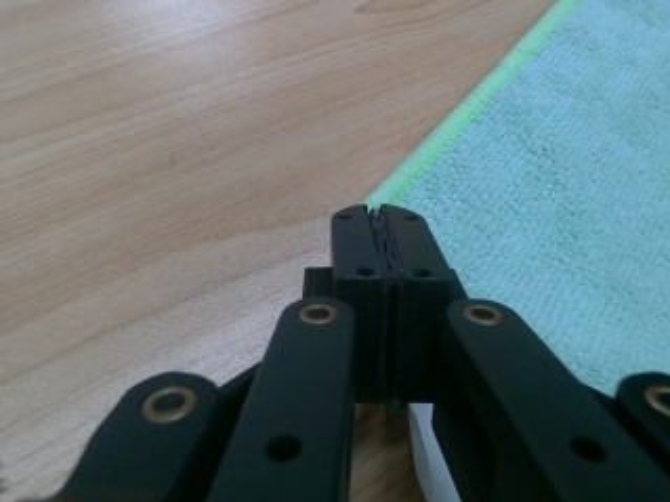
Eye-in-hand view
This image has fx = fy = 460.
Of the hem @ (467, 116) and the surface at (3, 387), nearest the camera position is the surface at (3, 387).
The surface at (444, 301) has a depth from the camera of 3.1 inches.
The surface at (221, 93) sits 5.4 inches from the camera.
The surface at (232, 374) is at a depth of 4.0 inches.
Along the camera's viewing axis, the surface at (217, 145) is 5.0 inches out.
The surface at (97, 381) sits 3.9 inches from the camera.
